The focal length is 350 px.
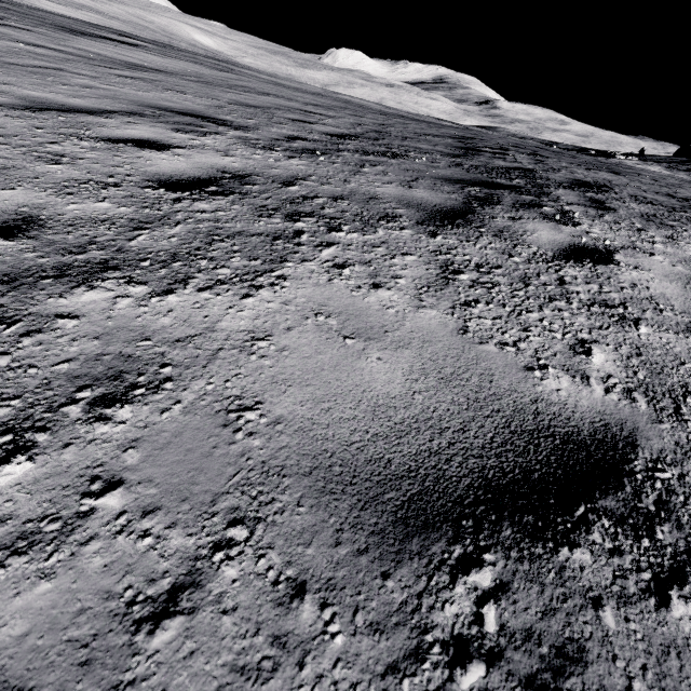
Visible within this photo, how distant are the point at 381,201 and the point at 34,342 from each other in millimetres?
2740

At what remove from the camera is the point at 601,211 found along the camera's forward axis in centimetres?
398

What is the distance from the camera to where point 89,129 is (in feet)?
10.8

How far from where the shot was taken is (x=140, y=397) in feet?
3.92

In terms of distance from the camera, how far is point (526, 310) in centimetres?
203

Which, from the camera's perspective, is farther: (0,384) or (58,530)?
(0,384)

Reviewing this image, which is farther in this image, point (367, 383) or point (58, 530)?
point (367, 383)

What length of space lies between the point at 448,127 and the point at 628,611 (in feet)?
51.3

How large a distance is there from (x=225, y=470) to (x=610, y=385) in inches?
68.3

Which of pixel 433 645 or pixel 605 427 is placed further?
pixel 605 427

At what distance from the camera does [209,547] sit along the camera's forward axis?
88 centimetres

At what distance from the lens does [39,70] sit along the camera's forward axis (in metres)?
5.02

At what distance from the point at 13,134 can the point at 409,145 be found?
5.80 m

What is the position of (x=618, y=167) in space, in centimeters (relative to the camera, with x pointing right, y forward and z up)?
(974, 1234, 635)

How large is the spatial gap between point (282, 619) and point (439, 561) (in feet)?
1.42

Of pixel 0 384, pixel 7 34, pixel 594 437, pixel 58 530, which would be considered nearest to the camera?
pixel 58 530

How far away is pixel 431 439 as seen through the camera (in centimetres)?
125

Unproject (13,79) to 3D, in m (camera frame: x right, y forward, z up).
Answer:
(-4.06, 4.22, 3.25)

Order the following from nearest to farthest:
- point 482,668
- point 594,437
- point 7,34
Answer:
point 482,668
point 594,437
point 7,34

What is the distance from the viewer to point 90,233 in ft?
6.48

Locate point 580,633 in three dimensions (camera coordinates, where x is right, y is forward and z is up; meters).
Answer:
(0.59, 0.87, -0.73)

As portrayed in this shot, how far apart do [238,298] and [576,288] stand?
2.19m

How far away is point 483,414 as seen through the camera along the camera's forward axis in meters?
1.38
